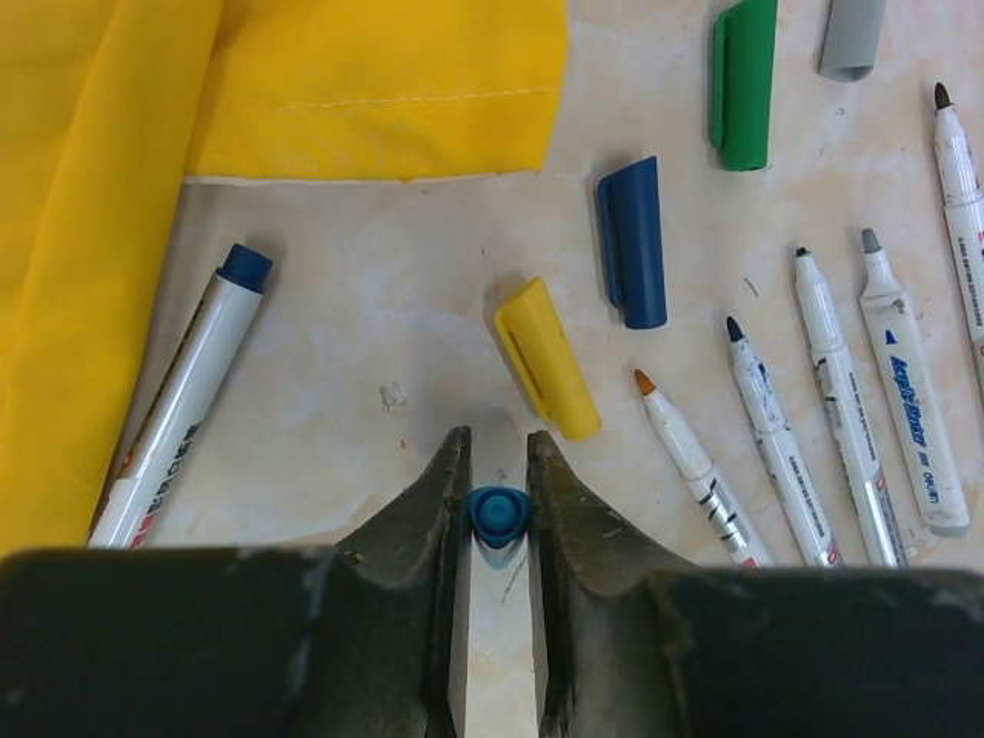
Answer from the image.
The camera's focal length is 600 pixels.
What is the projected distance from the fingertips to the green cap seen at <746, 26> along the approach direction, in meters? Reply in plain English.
Depth-wise, along the approach, the green cap seen at <746, 26> lies in front of the fingers by 0.078 m.
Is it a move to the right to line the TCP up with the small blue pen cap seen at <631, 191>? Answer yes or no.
Yes
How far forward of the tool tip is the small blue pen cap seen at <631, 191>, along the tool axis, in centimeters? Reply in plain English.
Projected onto the approach axis, the distance from the fingertips to the small blue pen cap seen at <631, 191> comes to 4.4 cm.
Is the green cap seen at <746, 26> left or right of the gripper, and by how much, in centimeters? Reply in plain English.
For the fingers to line up with the green cap seen at <746, 26>, the hand should shift 5.9 cm right.
